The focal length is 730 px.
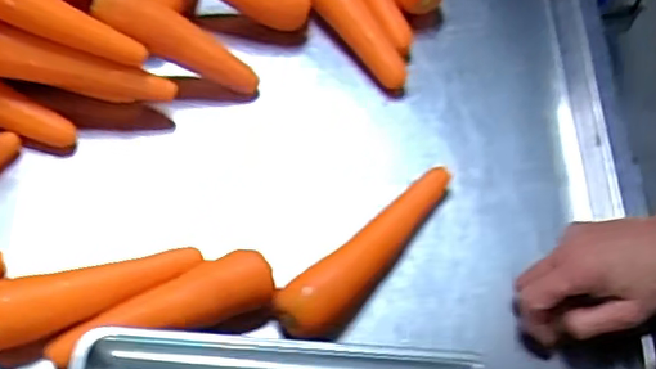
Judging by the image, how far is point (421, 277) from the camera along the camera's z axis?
579mm

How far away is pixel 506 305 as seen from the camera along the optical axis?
1.892 feet

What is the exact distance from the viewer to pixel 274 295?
1.722 ft

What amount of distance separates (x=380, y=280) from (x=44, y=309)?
247mm

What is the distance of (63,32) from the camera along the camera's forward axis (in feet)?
1.834

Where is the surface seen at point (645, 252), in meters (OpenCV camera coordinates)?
(0.216, 0.047, 0.521)

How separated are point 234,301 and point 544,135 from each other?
327 millimetres

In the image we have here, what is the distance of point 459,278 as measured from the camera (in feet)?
1.918

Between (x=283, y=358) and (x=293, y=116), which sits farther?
(x=293, y=116)

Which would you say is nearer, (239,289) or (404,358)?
(404,358)

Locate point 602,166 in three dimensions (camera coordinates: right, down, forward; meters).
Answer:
(0.229, -0.015, 0.635)

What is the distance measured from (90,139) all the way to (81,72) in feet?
0.233

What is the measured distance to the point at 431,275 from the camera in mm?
581

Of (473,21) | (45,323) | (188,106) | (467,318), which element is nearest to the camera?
(45,323)

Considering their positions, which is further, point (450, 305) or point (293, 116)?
point (293, 116)

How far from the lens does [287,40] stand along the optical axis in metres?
0.697

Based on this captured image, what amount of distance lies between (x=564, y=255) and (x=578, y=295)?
0.030m

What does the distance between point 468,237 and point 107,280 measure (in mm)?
287

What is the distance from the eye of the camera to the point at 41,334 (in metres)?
0.494

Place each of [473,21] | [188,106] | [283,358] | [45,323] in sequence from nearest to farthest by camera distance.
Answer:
1. [283,358]
2. [45,323]
3. [188,106]
4. [473,21]

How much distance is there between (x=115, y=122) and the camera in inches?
24.86

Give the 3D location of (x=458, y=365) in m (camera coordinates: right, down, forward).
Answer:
(0.074, 0.104, 0.426)

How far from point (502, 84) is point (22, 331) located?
46.6 centimetres
